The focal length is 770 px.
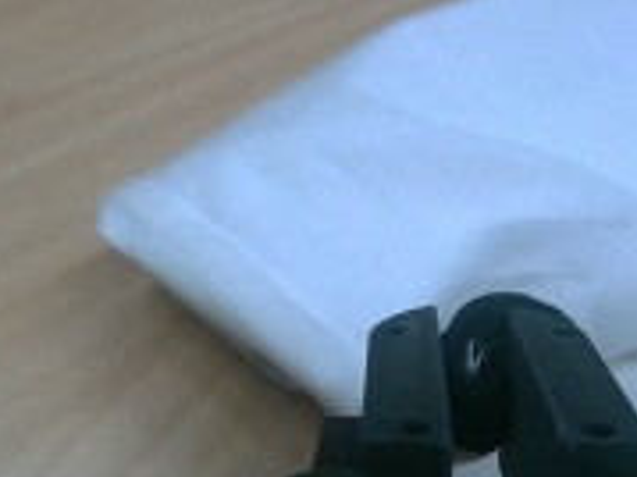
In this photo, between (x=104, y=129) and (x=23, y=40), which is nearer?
(x=104, y=129)

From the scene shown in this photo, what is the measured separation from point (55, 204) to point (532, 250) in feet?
0.38

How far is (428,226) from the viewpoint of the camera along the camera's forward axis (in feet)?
0.50

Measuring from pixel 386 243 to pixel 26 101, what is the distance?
125mm

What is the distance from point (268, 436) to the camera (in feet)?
0.50

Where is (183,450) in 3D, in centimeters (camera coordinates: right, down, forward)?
(-2.6, 4.2, 15.1)

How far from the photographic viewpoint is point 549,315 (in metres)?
0.11

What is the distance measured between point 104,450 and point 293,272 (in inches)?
2.03

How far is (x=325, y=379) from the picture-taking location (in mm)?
131

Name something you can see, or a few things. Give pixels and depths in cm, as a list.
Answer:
- shirt [635, 151]: 17.9 cm

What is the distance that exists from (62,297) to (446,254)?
0.284 feet

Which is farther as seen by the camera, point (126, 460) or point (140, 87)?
point (140, 87)

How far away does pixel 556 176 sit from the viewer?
0.558 ft

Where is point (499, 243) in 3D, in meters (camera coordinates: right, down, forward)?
(0.037, 0.001, 0.156)

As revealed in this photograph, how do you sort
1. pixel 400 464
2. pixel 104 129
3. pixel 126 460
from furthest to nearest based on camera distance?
pixel 104 129 > pixel 126 460 > pixel 400 464

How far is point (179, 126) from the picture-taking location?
0.716 ft

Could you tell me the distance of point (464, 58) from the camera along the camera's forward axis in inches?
7.14

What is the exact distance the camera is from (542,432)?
0.08 m
